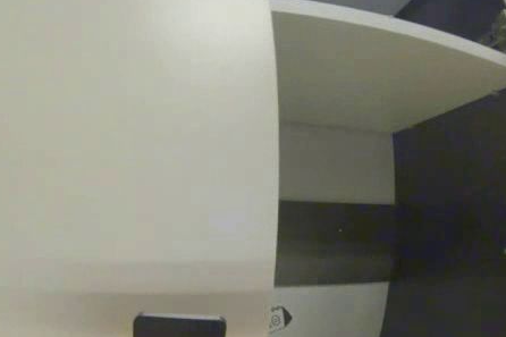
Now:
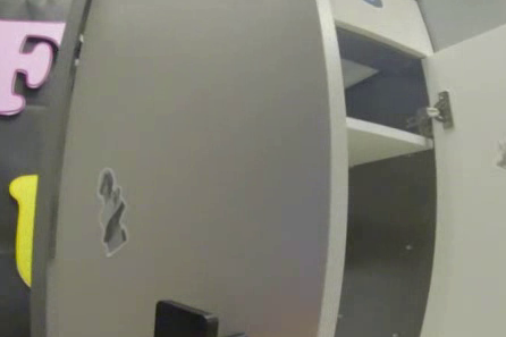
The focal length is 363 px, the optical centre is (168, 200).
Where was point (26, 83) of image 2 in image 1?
hidden
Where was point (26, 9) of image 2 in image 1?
hidden
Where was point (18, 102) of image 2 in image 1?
hidden
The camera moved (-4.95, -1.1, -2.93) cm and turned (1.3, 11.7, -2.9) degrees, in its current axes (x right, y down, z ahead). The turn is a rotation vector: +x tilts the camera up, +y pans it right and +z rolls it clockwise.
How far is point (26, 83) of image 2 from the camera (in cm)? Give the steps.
Match in image 1: hidden, so can't triangulate
Depth by eye ≈ 68.1 cm
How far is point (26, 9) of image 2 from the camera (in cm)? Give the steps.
Match in image 1: hidden, so can't triangulate
Depth by eye ≈ 70.9 cm
